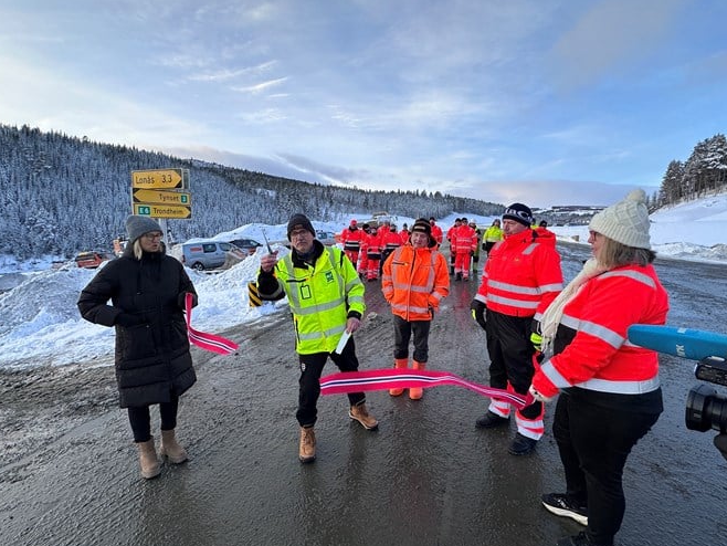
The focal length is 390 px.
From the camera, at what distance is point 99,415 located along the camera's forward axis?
416 centimetres

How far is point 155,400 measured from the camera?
3078 millimetres

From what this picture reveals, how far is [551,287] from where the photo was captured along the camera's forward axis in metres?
3.29

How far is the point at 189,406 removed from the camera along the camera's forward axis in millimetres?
4298

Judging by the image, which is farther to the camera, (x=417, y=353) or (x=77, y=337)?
(x=77, y=337)

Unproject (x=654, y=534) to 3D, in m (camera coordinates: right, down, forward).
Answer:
(1.84, 1.65, 2.53)

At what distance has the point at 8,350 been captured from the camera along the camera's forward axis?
20.7ft

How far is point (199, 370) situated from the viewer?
529 centimetres

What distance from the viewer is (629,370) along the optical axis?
6.56 feet

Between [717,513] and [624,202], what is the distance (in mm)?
2331

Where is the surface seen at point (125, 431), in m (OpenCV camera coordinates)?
(-2.34, 1.56, 3.81)

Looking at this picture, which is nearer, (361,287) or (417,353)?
(361,287)

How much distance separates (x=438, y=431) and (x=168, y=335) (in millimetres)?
2579

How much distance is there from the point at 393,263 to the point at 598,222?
102 inches

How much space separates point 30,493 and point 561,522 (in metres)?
3.86

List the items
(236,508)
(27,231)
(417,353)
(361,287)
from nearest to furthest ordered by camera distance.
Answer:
(236,508) → (361,287) → (417,353) → (27,231)

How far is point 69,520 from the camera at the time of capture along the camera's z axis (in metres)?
2.69

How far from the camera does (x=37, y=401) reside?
453 cm

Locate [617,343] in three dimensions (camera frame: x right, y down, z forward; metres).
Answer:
(1.23, 0.34, 1.90)

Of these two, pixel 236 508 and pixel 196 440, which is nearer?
pixel 236 508

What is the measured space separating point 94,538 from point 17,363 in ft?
15.7

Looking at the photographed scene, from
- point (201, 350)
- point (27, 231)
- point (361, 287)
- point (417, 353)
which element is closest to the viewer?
point (361, 287)

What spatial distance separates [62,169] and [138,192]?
88.5 metres
